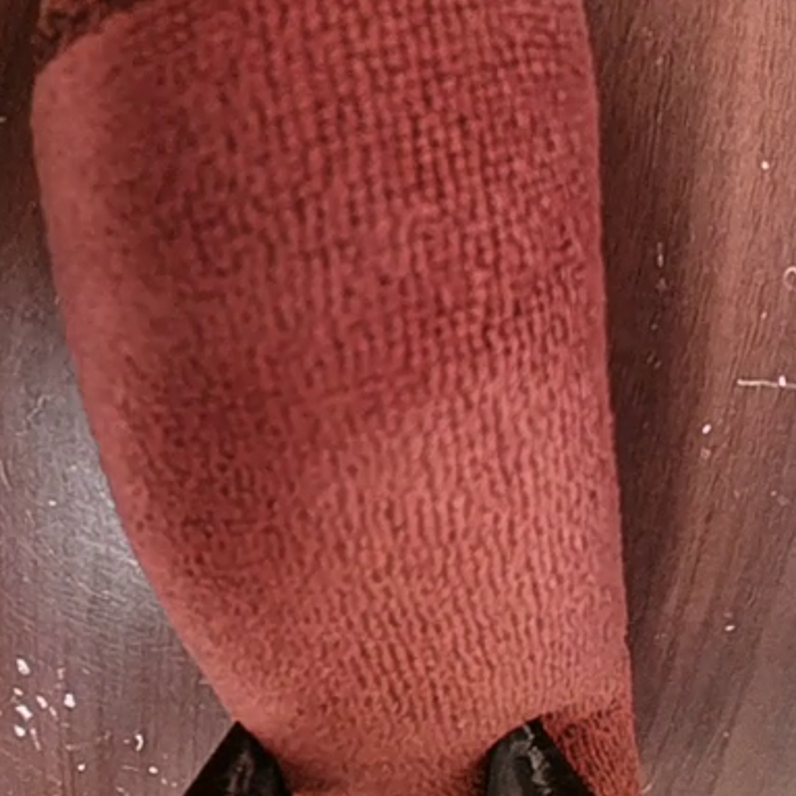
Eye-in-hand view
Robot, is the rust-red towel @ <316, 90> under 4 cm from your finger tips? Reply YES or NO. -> NO
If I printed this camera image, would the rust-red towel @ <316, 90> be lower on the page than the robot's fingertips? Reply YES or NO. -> NO
